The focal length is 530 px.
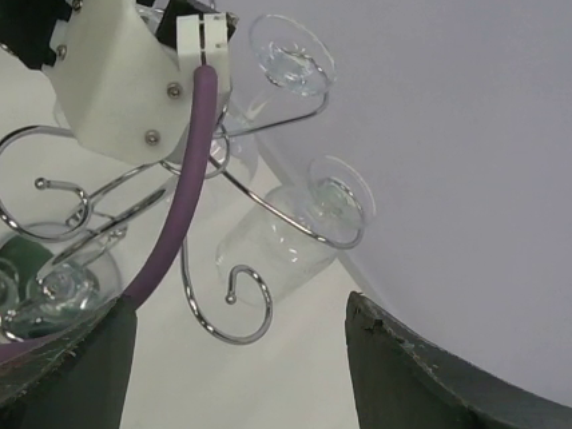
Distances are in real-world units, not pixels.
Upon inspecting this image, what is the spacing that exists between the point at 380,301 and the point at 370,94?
12.56 inches

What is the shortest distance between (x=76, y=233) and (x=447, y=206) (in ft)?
1.497

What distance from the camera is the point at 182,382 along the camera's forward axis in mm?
580

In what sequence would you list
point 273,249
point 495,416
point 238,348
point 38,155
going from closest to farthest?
1. point 495,416
2. point 38,155
3. point 238,348
4. point 273,249

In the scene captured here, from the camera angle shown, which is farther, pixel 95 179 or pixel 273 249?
pixel 273 249

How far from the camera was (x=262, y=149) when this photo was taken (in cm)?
80.0

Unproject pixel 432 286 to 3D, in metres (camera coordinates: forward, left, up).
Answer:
(0.759, -0.209, -0.104)

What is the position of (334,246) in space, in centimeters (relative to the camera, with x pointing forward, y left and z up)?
(77.9, -7.1, -4.8)

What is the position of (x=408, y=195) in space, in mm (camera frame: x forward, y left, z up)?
(714, -163, 25)

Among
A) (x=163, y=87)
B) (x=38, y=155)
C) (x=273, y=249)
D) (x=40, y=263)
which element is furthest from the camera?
(x=273, y=249)

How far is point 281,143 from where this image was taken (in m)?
0.801

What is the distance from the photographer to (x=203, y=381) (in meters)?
0.595

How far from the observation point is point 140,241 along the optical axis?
622 millimetres

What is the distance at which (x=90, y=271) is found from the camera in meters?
0.561

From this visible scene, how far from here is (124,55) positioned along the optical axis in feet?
0.569

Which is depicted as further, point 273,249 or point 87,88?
point 273,249

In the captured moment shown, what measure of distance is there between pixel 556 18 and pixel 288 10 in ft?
1.039

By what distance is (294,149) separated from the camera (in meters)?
0.790

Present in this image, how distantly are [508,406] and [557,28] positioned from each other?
552 millimetres

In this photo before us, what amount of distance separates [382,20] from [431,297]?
1.271ft

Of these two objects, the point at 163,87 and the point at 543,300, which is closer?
the point at 163,87

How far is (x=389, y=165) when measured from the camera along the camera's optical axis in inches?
27.97

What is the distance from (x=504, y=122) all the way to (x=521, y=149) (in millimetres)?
36
